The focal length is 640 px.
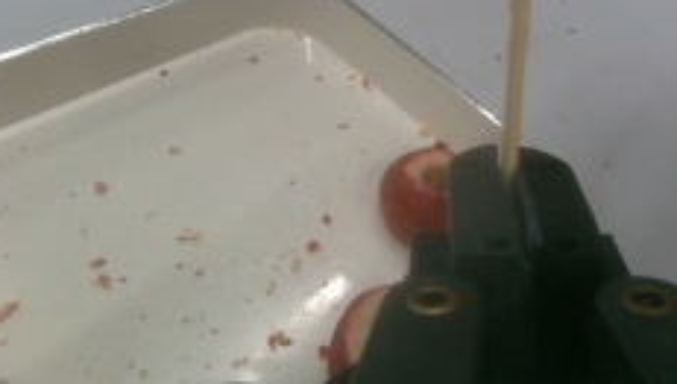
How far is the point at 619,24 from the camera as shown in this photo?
0.27 meters

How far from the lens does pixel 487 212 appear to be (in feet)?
0.29

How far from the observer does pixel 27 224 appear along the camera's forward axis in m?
0.17

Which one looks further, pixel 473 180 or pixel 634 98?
pixel 634 98

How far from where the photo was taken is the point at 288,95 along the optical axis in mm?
210

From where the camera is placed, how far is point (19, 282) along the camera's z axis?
161mm

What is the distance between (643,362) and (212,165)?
0.15m

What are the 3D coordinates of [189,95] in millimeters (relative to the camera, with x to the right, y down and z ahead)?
(-45, -30, 204)

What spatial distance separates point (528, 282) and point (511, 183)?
24mm

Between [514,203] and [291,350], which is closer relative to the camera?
[514,203]

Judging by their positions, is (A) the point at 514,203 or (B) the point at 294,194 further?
(B) the point at 294,194

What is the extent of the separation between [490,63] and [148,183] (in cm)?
13.5

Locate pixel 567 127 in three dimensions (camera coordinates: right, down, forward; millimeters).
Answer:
(85, -24, 227)

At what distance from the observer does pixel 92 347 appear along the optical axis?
15.4 centimetres

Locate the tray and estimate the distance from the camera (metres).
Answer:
[42,86], 0.189 metres

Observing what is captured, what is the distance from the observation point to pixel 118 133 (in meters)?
0.19

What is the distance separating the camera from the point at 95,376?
15.0 cm
